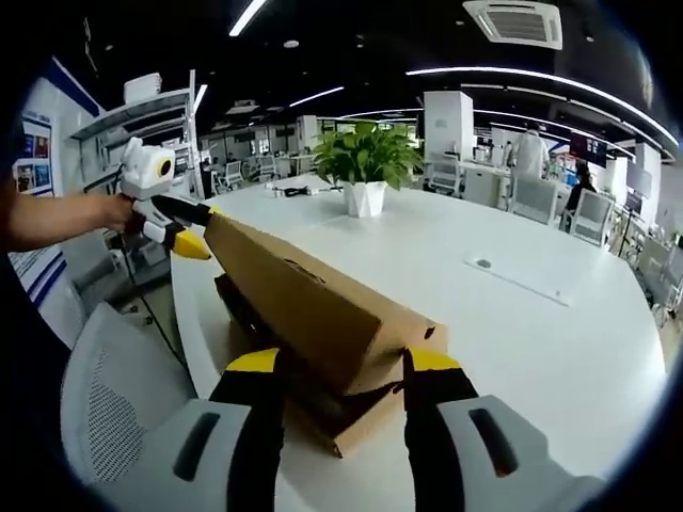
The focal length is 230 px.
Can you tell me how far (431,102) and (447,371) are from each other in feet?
20.049

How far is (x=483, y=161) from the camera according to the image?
169.37 inches

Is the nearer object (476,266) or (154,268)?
(476,266)

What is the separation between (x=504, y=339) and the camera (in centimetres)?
27.0

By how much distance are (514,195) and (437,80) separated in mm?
4139

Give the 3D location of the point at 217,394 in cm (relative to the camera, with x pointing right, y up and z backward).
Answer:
(-4.8, -5.5, -6.4)

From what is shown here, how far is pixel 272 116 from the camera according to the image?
5959mm

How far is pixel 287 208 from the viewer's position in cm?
94.6

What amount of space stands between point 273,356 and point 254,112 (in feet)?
24.851

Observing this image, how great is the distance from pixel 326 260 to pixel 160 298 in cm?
201.9

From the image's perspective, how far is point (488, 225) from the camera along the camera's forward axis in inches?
26.92

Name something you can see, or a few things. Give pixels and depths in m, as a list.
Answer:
- white counter [512,320]: 0.300 m

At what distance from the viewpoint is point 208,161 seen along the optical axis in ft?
18.265

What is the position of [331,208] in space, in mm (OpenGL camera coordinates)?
(-46, 179, -899)

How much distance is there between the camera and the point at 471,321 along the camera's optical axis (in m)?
0.319

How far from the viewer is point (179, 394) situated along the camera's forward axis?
20.5 cm

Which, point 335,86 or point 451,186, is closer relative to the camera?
point 451,186

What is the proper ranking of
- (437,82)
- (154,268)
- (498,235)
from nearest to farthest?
1. (498,235)
2. (154,268)
3. (437,82)
